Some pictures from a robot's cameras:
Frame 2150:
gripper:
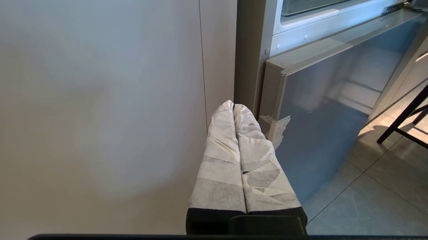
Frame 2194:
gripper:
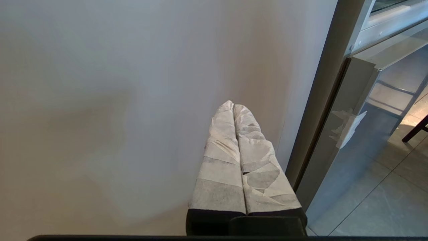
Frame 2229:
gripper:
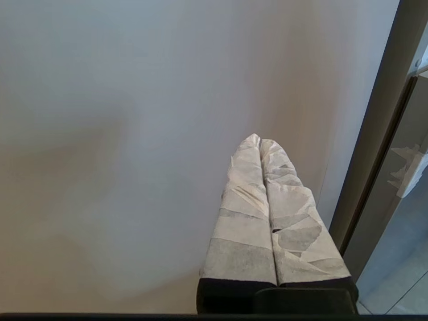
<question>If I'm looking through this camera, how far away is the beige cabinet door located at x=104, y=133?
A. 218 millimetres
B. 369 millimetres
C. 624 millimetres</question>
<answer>A</answer>
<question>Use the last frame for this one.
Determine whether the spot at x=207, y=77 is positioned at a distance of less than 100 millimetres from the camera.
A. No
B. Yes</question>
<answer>A</answer>
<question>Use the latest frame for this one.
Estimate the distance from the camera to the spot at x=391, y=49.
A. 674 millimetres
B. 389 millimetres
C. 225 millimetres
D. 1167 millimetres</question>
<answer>B</answer>
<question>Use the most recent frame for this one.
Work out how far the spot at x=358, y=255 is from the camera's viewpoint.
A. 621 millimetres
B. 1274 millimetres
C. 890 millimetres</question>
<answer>A</answer>
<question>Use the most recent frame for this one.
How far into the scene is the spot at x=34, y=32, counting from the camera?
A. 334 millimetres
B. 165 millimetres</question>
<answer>B</answer>
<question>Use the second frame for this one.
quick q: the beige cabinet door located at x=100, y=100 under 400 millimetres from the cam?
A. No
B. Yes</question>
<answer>B</answer>
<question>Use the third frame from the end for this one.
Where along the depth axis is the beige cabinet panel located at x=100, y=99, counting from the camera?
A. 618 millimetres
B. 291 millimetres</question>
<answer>B</answer>
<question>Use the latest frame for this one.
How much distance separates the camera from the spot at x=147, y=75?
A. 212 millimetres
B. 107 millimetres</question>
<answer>A</answer>
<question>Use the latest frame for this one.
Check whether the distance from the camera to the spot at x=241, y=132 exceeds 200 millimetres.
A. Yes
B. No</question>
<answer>A</answer>
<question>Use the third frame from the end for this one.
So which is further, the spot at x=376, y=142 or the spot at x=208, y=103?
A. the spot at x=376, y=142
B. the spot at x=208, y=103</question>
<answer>A</answer>
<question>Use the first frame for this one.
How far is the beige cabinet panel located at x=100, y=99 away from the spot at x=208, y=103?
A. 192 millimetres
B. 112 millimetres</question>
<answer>A</answer>
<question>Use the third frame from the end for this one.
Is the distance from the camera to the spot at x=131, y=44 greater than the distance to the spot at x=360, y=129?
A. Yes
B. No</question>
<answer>B</answer>
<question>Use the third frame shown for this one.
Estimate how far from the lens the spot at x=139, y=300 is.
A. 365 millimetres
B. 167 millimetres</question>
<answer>A</answer>
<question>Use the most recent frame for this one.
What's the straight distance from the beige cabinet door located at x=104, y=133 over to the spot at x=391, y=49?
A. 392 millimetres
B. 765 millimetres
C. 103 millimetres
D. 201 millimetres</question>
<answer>A</answer>
